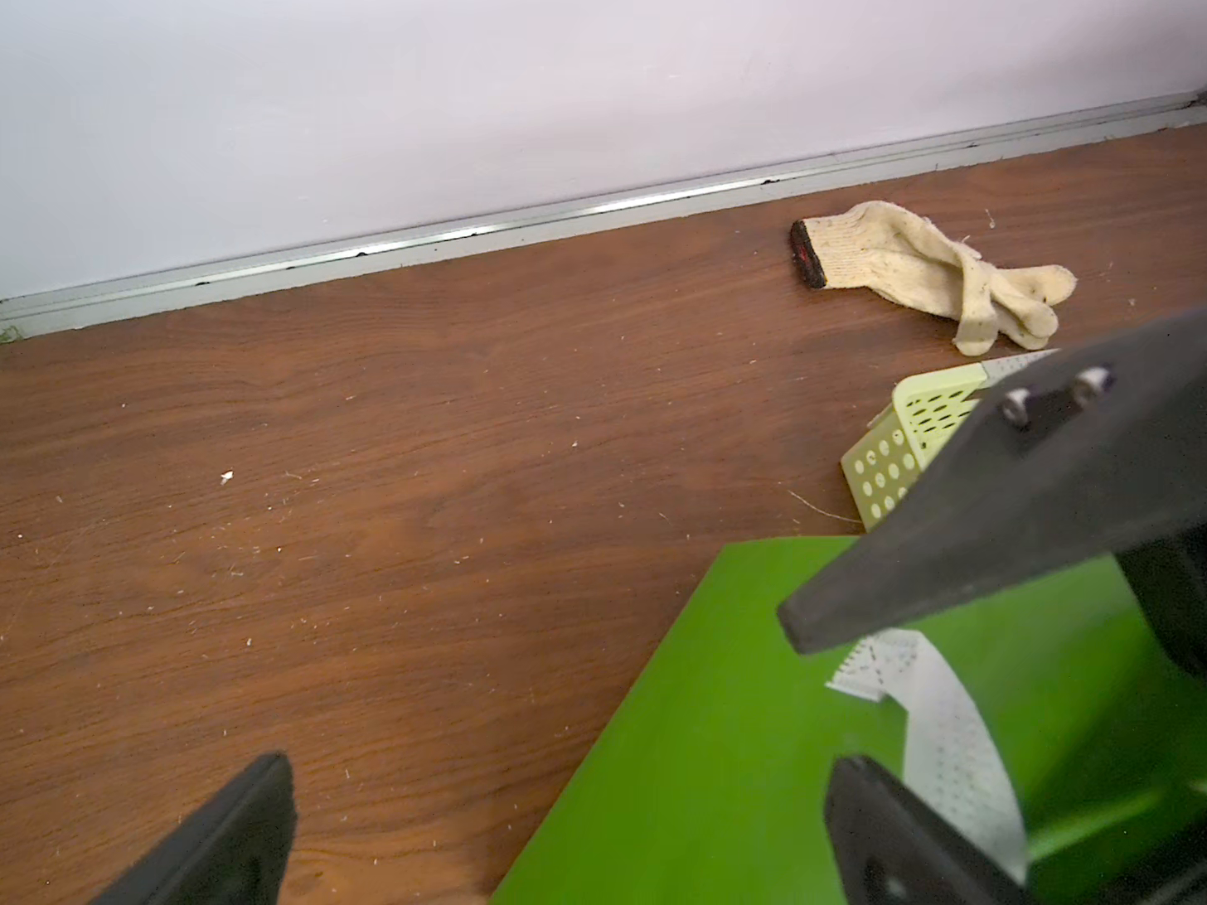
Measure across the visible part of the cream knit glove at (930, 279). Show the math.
True size ~ 21.7 cm
Endpoints: (791, 228), (1057, 327)
Size in the image = sqrt((1057 - 791)**2 + (327 - 228)**2) = 284 px
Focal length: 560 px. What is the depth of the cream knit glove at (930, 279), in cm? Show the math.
Depth = focal length * true size / size in the image = 560 * 21.7 / 284 = 42.8 cm
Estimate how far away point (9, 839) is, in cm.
30.4
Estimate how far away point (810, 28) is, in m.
0.395
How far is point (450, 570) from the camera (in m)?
0.365
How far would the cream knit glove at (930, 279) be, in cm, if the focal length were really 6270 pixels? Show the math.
Depth = focal length * true size / size in the image = 6270 * 21.7 / 284 = 479.1 cm
